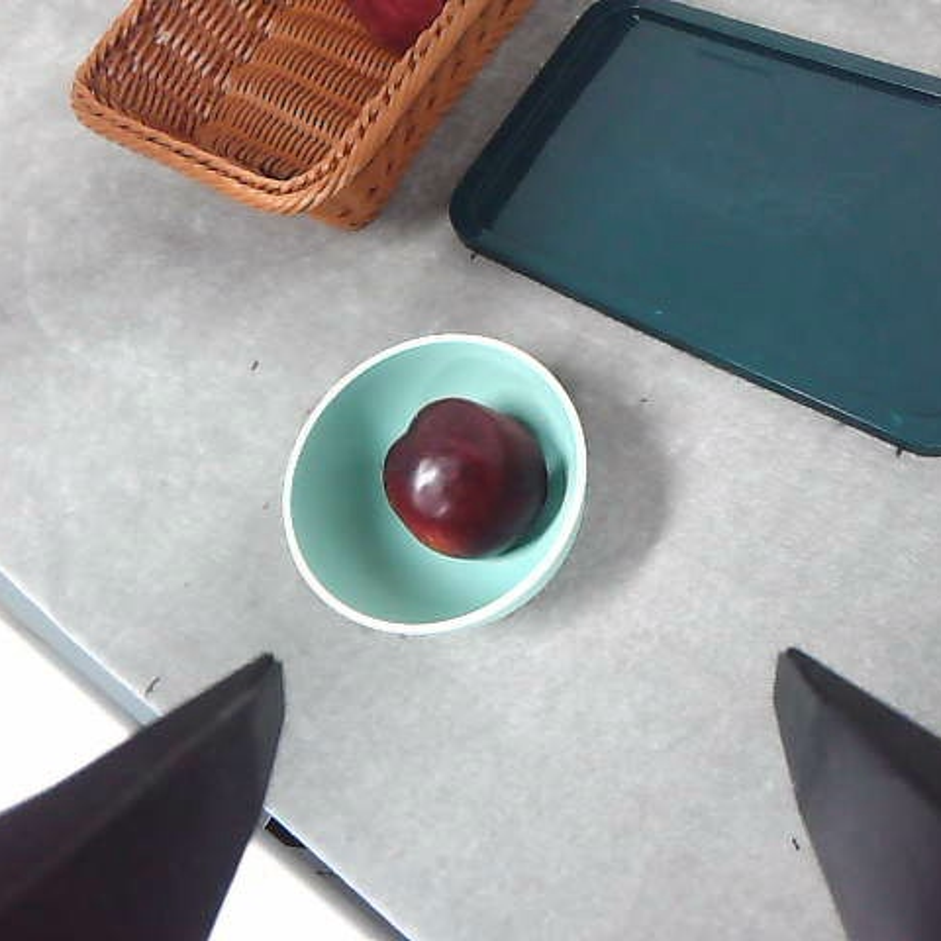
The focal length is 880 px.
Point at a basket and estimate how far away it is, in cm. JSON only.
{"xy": [271, 99], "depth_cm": 49.7}
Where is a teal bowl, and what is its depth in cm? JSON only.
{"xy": [353, 549], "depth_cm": 36.7}
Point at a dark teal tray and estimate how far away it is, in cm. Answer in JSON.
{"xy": [863, 234], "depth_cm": 37.9}
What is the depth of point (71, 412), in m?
0.465
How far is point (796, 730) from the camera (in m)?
0.113
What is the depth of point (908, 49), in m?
0.409
